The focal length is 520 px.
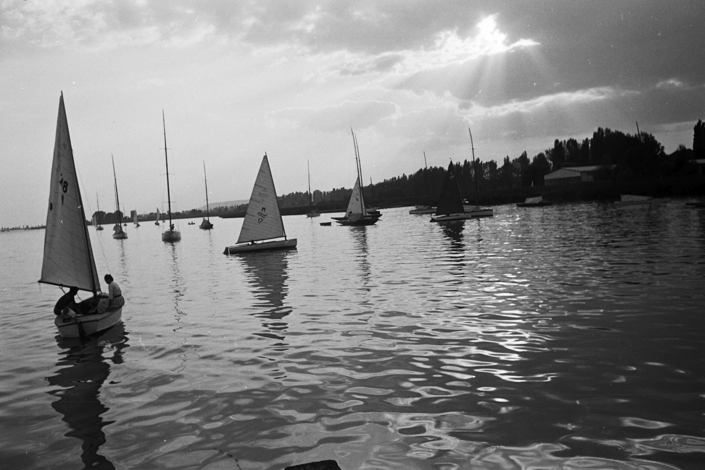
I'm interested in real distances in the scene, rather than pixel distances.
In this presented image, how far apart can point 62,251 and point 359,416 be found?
12769mm

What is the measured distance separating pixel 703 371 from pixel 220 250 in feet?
164

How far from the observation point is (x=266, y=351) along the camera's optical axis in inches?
512

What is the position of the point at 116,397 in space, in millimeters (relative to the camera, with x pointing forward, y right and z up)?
(10383, -4746, -3261)

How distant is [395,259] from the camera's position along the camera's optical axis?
32.8m

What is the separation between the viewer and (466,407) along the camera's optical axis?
8586 mm

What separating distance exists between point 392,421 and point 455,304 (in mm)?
9385

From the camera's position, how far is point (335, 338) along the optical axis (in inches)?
542

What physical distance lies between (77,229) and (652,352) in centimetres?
1648

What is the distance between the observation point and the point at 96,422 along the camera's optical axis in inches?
358

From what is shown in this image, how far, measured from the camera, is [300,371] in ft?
36.4

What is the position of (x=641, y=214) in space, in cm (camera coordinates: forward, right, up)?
(6078, 3406, 244)

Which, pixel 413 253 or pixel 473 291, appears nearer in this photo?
pixel 473 291

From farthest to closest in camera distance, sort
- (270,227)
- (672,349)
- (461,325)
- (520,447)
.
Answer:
(270,227), (461,325), (672,349), (520,447)

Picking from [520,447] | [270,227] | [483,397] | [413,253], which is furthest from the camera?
[270,227]

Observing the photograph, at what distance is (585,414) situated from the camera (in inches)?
317

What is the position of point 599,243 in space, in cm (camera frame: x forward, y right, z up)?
(3300, 1582, -56)

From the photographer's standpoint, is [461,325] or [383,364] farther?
[461,325]

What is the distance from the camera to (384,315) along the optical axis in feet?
53.5

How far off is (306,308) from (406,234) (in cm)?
4016

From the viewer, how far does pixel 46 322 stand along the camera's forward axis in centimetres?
1973

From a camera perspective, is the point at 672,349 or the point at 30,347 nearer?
the point at 672,349

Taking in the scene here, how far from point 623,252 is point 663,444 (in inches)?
919
